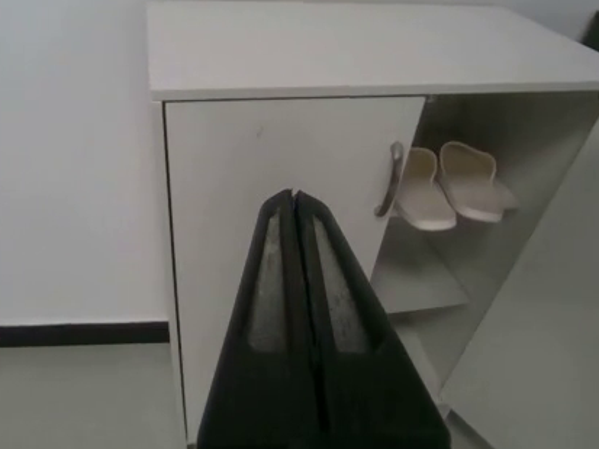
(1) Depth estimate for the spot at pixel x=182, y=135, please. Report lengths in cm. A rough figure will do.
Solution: 33 centimeters.
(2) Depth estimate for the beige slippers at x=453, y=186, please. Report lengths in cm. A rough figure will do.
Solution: 56 centimeters.
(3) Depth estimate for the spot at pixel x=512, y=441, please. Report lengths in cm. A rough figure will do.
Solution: 67 centimeters.
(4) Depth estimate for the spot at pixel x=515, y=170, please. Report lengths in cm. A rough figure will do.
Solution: 58 centimeters.
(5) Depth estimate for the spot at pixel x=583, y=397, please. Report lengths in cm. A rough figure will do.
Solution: 57 centimeters.
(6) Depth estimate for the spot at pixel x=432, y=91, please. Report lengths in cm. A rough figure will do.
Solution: 38 centimeters.
